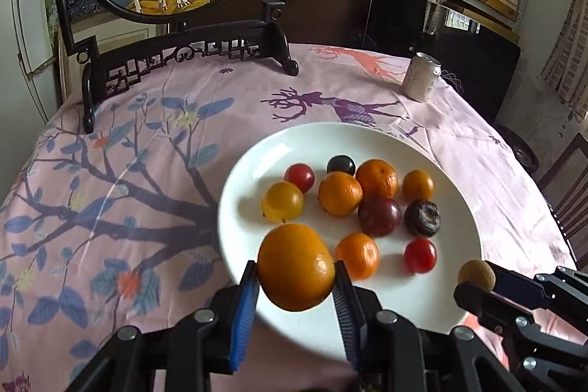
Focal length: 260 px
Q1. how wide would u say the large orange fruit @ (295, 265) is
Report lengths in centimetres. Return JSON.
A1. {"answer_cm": 3.3}

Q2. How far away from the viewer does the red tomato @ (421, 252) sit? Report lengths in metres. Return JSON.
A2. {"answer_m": 0.206}

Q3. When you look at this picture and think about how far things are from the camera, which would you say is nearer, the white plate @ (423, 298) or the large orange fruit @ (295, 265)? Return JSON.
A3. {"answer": "large orange fruit"}

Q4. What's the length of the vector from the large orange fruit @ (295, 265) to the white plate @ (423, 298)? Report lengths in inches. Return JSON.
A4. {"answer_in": 6.6}

